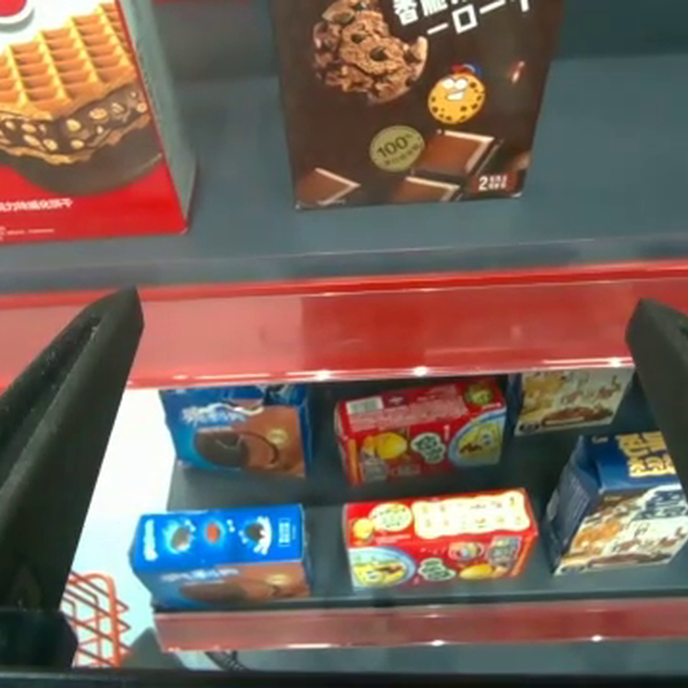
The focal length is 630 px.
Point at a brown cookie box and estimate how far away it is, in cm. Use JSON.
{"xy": [344, 104], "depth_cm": 21.0}
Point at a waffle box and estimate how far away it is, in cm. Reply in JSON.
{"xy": [10, 92], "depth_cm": 19.6}
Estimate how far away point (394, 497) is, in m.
0.599
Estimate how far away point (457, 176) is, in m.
0.234
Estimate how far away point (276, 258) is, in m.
0.227
